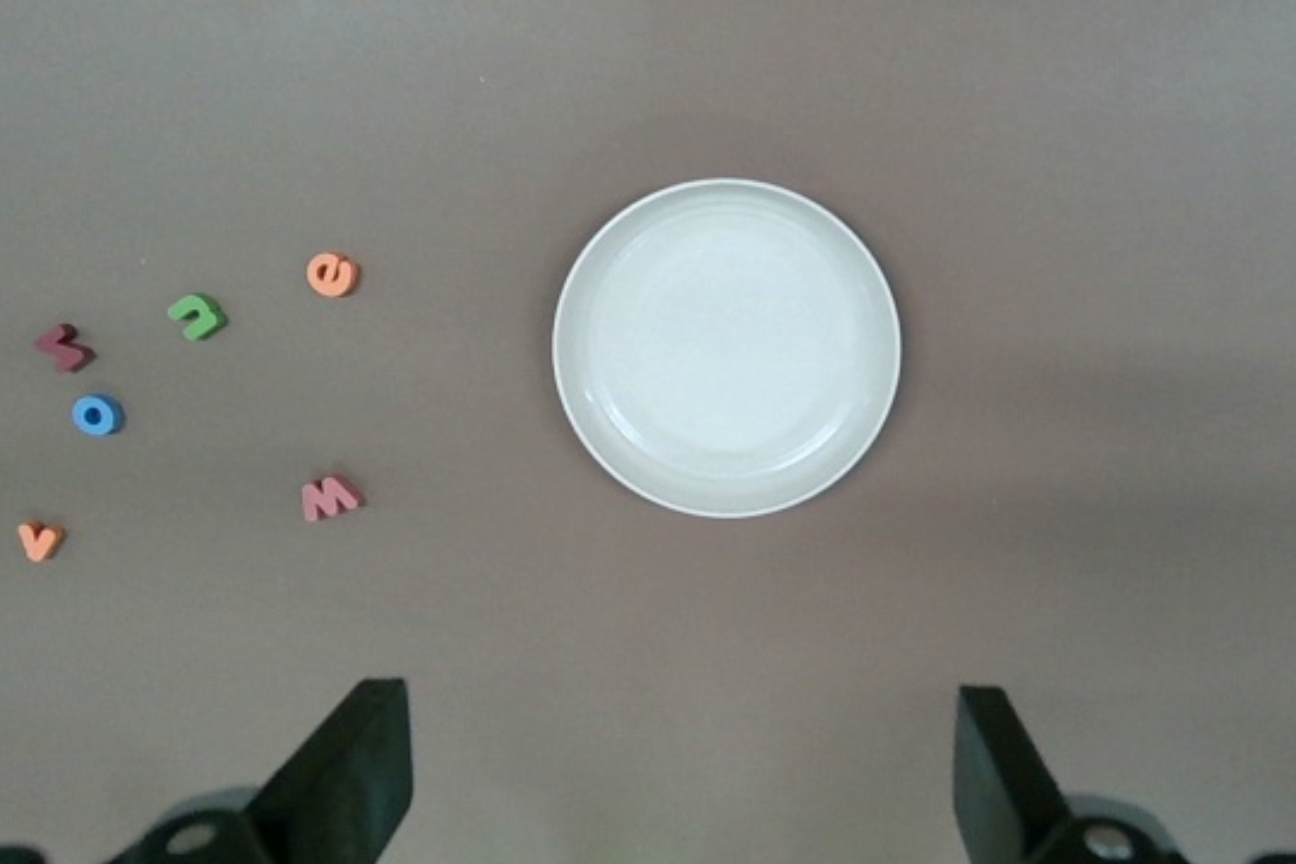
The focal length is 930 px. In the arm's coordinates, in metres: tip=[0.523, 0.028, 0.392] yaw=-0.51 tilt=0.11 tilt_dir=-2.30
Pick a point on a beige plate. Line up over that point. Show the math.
Beige plate: at (726, 346)
Going straight down, the gripper lands at: (742, 323)
Offset right in the image ≈ -0.011 m
Offset up in the image ≈ -0.014 m
Image right, in the arm's axes = (cos(yaw), sin(yaw)) = (cos(-0.51), sin(-0.51)) = (0.873, -0.488)
Image up, in the arm's axes = (-sin(yaw), cos(yaw)) = (0.488, 0.873)
Move = offset right × image right + offset up × image up = -0.011 × (0.873, -0.488) + (-0.014) × (0.488, 0.873) = (-0.016, -0.007) m
Goal = tip + move = (0.523, 0.028) + (-0.016, -0.007) = (0.507, 0.021) m
Distance to move = √((-0.016)² + (-0.007)²) = 0.017 m
Lined up before the move (within 0.02 m)? 0.017 < 0.02, so yes
